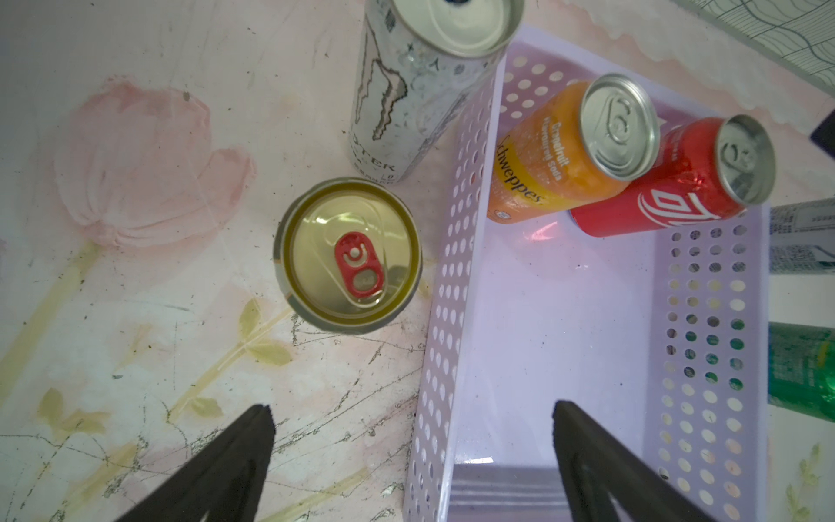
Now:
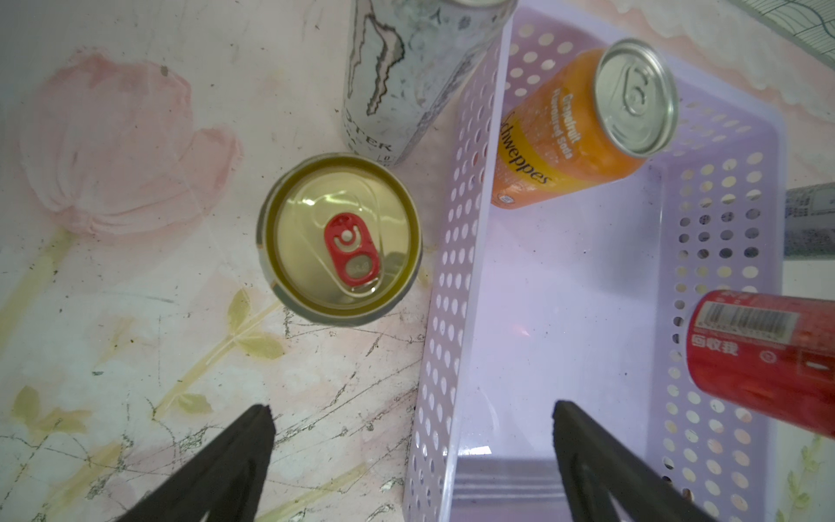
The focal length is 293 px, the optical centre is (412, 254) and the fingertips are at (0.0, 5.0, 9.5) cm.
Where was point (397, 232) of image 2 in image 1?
[399, 248]
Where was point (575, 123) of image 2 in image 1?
[563, 149]
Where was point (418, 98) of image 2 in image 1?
[419, 127]
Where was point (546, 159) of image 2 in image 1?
[538, 180]
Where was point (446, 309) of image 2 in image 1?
[445, 319]
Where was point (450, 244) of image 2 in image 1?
[449, 257]
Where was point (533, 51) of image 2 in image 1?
[527, 79]
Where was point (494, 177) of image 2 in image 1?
[490, 196]
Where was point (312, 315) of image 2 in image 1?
[322, 324]
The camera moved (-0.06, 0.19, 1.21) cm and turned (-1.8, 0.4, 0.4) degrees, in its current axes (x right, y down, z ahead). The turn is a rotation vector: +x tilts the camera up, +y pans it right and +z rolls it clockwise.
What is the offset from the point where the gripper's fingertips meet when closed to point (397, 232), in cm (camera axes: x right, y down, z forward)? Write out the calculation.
Same point in image 1: (399, 248)
Lens distortion: small
Without the rotation = (399, 248) rotated by (1.8, -0.4, -0.4) degrees = (397, 239)
Disparity in y = 239 - 232 = 7 px, too small to triangulate
Estimated depth ~ 10.9 cm
Right of the camera = (x - centre x) * depth / focal length = (397 - 412) * 10.9 / 293 = -0.6 cm
Down from the camera = (y - centre y) * depth / focal length = (232 - 254) * 10.9 / 293 = -0.8 cm
Offset = (right, down, depth) - fingertips = (-0.6, -0.8, 10.9) - (0.0, 5.0, 9.5) = (-0.6, -5.8, 1.4) cm
Between the fingers? no
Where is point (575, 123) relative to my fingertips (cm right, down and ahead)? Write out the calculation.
Same point in image 1: (563, 149)
Lens distortion: small, but non-square pixels can throw off triangulation
Estimated depth ~ 14.3 cm
Right of the camera ~ 8.0 cm
Down from the camera ~ -6.0 cm
Offset = (right, down, depth) - fingertips = (8.0, -6.0, 14.3) - (0.0, 5.0, 9.5) = (8.0, -11.0, 4.8) cm
Between the fingers? no
